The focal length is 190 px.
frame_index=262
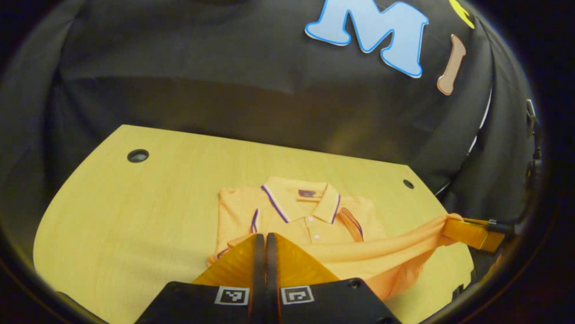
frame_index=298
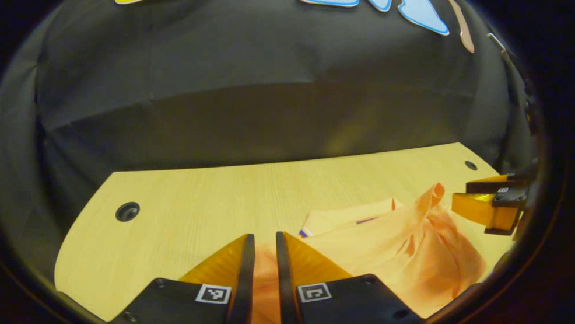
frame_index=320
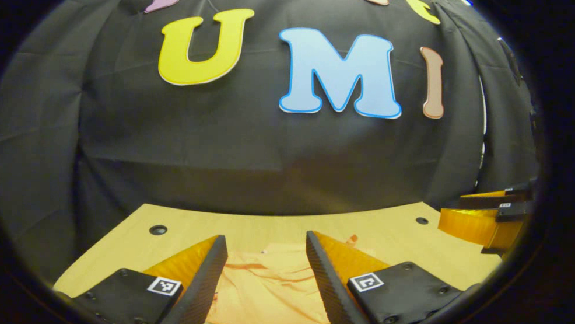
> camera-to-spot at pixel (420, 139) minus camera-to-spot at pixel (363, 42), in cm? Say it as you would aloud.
twelve centimetres
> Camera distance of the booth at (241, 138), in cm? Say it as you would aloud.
fifty-four centimetres
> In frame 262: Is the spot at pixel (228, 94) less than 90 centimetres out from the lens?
yep
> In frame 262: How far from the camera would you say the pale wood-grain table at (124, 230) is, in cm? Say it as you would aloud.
twenty centimetres
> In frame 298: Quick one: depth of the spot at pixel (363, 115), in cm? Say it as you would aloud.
thirty-seven centimetres
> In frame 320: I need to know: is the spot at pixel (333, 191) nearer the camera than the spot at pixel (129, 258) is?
nope
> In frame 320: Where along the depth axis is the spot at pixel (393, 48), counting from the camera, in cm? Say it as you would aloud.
forty-eight centimetres
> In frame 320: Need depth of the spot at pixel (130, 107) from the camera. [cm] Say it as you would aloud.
forty-eight centimetres
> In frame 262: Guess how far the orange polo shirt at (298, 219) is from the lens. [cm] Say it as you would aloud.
thirty-six centimetres
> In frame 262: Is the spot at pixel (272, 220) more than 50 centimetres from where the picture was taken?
nope
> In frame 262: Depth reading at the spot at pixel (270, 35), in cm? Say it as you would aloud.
thirty-seven centimetres
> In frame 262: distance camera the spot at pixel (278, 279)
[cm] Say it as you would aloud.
eight centimetres
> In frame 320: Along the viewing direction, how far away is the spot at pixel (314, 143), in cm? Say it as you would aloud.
fifty-six centimetres
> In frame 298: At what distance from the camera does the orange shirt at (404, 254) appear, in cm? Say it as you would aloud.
nineteen centimetres
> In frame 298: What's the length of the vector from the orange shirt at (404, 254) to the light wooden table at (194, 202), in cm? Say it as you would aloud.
thirty-five centimetres
